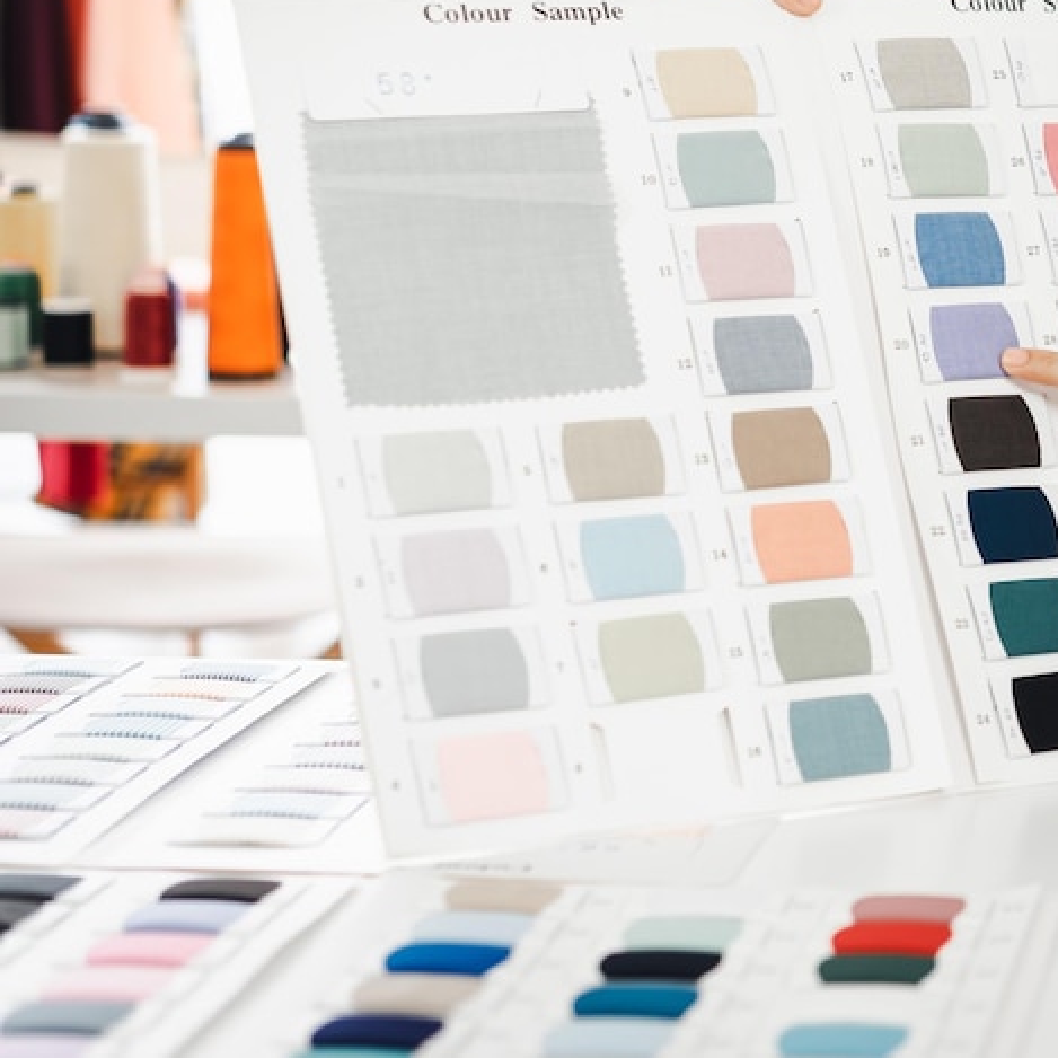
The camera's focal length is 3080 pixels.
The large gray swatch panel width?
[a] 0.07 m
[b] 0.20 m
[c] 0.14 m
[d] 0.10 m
[c]
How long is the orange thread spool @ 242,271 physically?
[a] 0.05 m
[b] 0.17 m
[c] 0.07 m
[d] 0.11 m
[b]
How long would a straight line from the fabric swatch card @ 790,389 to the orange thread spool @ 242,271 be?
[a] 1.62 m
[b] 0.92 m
[b]
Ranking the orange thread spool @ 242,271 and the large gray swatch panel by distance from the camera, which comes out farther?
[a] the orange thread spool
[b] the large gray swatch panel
[a]
